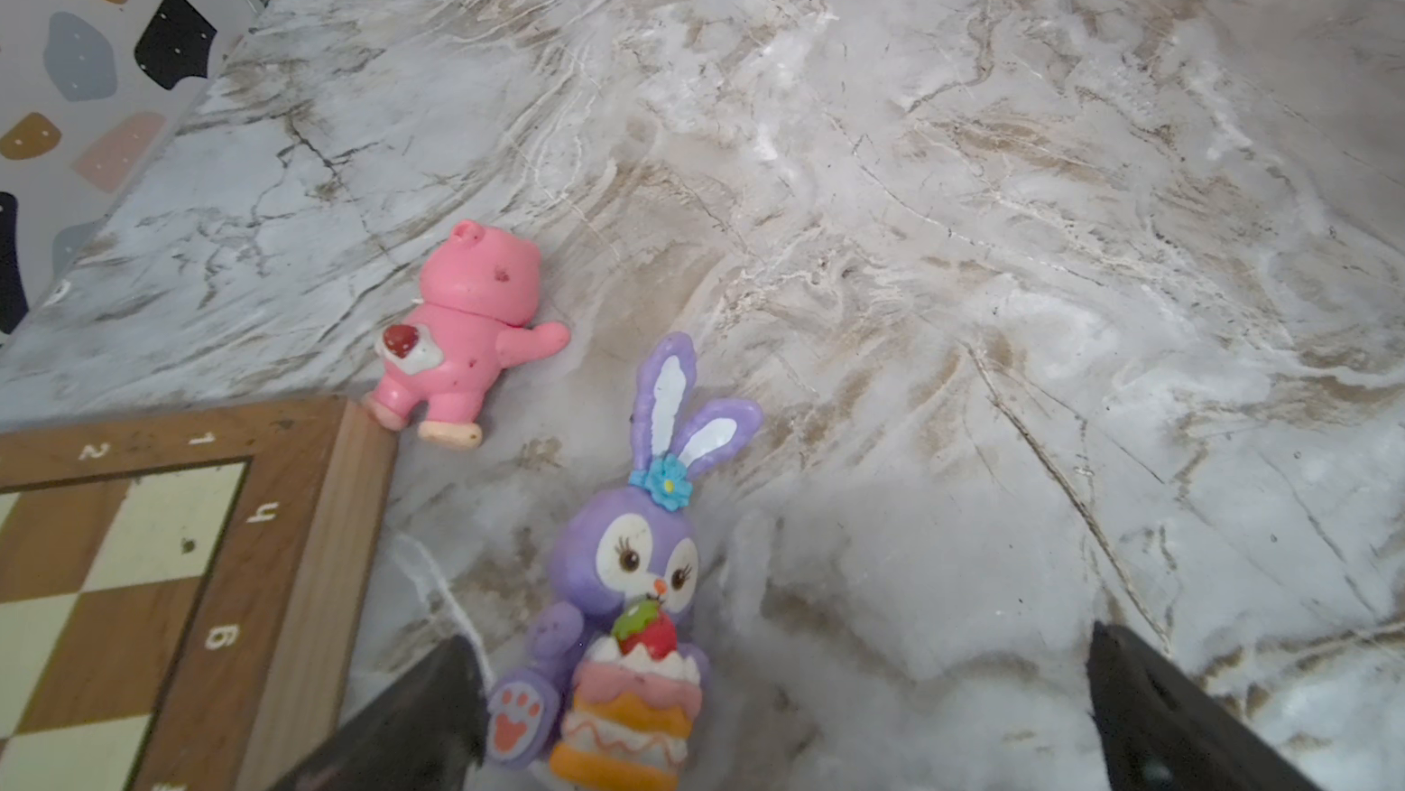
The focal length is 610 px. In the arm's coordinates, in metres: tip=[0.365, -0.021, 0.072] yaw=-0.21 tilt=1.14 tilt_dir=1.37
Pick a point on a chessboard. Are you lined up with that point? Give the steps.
Chessboard: pixel (152, 554)
Going straight down, the gripper lands at: (792, 724)
Offset right in the image ≈ -0.149 m
Offset up in the image ≈ 0.029 m
Image right, in the arm's axes = (cos(yaw), sin(yaw)) = (cos(-0.21), sin(-0.21)) = (0.978, -0.208)
Image up, in the arm's axes = (-sin(yaw), cos(yaw)) = (0.208, 0.978)
Move = offset right × image right + offset up × image up = -0.149 × (0.978, -0.208) + 0.029 × (0.208, 0.978) = (-0.140, 0.059) m
Goal = tip + move = (0.365, -0.021) + (-0.140, 0.059) = (0.225, 0.038) m
Length of the move = √((-0.140)² + 0.059²) = 0.152 m
Lined up (within 0.02 m)? 0.152 ≥ 0.02, so no
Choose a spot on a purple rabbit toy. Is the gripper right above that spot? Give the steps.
Purple rabbit toy: pixel (604, 697)
Going straight down, the gripper lands at: (792, 724)
Offset right in the image ≈ -0.037 m
Offset up in the image ≈ 0.000 m
Image right, in the arm's axes = (cos(yaw), sin(yaw)) = (cos(-0.21), sin(-0.21)) = (0.978, -0.208)
Image up, in the arm's axes = (-sin(yaw), cos(yaw)) = (0.208, 0.978)
Move = offset right × image right + offset up × image up = -0.037 × (0.978, -0.208) + 0.000 × (0.208, 0.978) = (-0.036, 0.008) m
Goal = tip + move = (0.365, -0.021) + (-0.036, 0.008) = (0.329, -0.013) m
Length of the move = √((-0.036)² + 0.008²) = 0.037 m
Lined up (within 0.02 m)? 0.037 ≥ 0.02, so no
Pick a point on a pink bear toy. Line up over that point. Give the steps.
Pink bear toy: pixel (459, 339)
Going straight down, the gripper lands at: (792, 724)
Offset right in the image ≈ -0.099 m
Offset up in the image ≈ 0.088 m
Image right, in the arm's axes = (cos(yaw), sin(yaw)) = (cos(-0.21), sin(-0.21)) = (0.978, -0.208)
Image up, in the arm's axes = (-sin(yaw), cos(yaw)) = (0.208, 0.978)
Move = offset right × image right + offset up × image up = -0.099 × (0.978, -0.208) + 0.088 × (0.208, 0.978) = (-0.079, 0.107) m
Goal = tip + move = (0.365, -0.021) + (-0.079, 0.107) = (0.286, 0.086) m
Length of the move = √((-0.079)² + 0.107²) = 0.133 m
Lined up already (within 0.02 m)? 0.133 ≥ 0.02, so no
